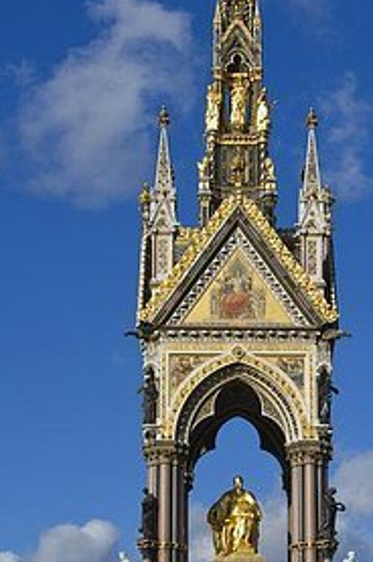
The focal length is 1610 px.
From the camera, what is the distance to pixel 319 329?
42013mm

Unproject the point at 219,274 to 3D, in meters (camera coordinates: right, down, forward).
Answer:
(0.89, -0.16, 42.71)

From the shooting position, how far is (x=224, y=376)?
4208cm

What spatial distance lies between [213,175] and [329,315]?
5.69m

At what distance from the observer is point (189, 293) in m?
42.4

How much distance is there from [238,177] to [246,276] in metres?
3.60

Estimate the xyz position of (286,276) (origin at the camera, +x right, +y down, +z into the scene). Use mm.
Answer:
(2644, -108, 42519)

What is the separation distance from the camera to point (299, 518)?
40.9 meters

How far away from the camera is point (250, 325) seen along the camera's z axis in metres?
42.1

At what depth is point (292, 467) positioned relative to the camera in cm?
4149

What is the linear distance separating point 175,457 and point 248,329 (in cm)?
384

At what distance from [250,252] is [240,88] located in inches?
237

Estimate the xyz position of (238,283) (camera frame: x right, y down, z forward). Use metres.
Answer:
(1.37, 0.05, 42.65)

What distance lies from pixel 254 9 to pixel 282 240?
7.70 metres

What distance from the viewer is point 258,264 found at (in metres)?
42.7

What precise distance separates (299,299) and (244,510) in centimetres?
570

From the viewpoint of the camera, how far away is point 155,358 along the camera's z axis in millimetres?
42325

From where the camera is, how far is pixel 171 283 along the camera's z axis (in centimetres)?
4241
